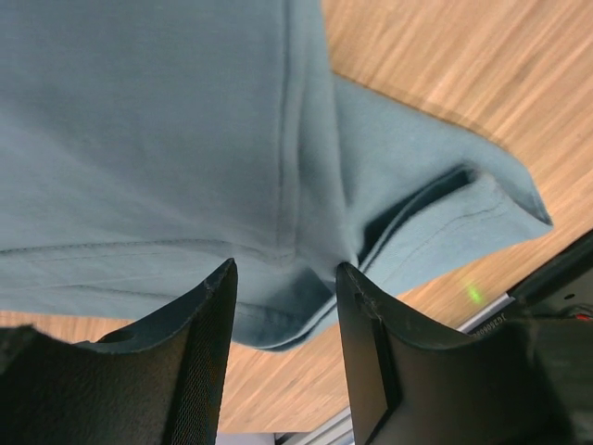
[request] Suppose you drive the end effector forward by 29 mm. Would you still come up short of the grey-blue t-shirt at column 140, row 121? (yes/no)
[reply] No
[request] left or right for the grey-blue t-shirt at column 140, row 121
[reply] Left
